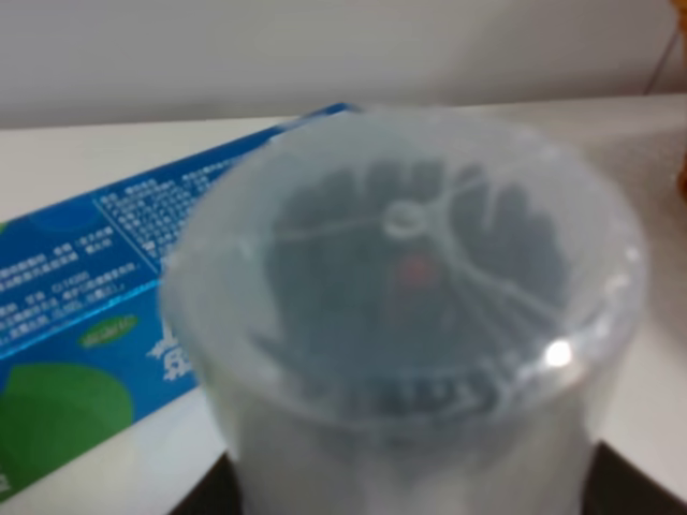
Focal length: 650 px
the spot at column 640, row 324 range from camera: 0.357 m
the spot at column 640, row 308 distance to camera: 0.369 m
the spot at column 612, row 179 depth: 0.466 m
